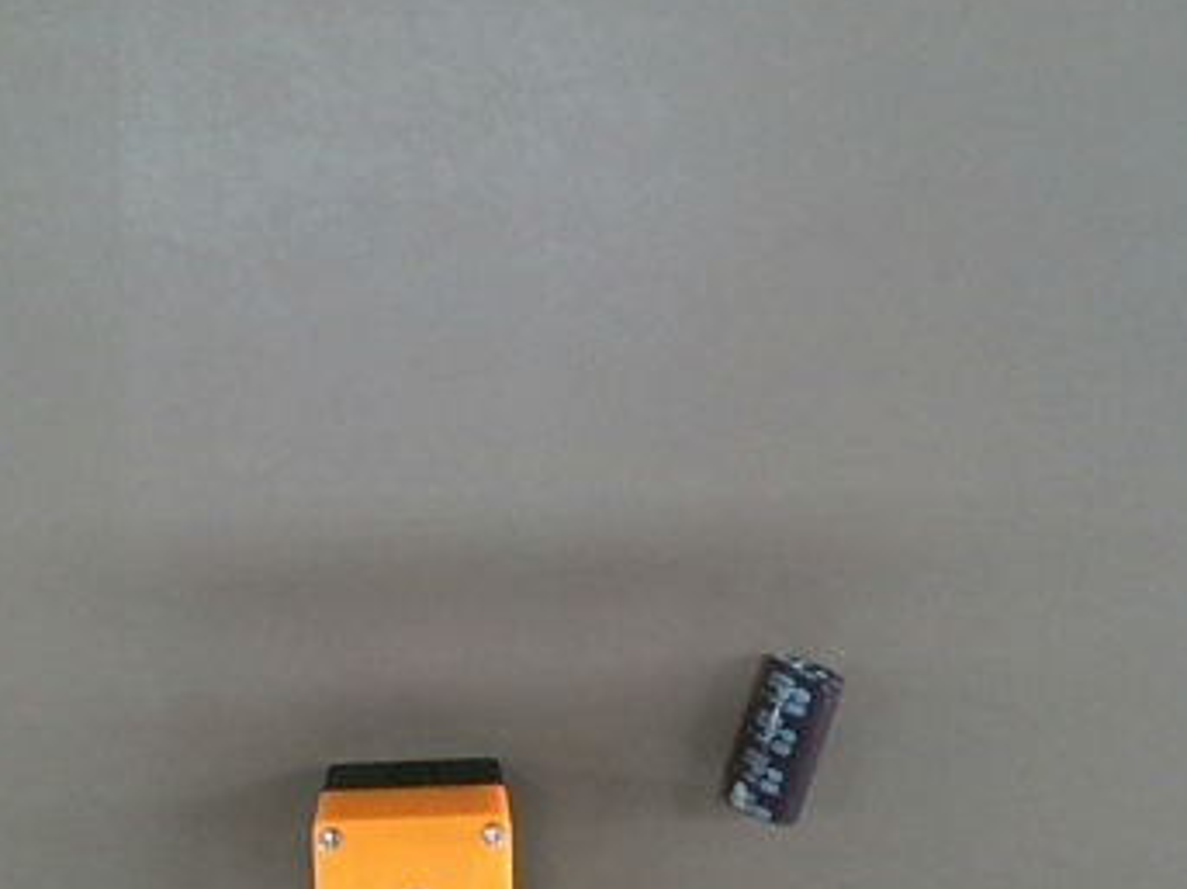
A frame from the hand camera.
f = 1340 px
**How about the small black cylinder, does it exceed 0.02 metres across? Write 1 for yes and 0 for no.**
1

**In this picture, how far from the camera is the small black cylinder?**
The depth is 0.520 metres.

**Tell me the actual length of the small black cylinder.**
Looks like 0.066 metres.

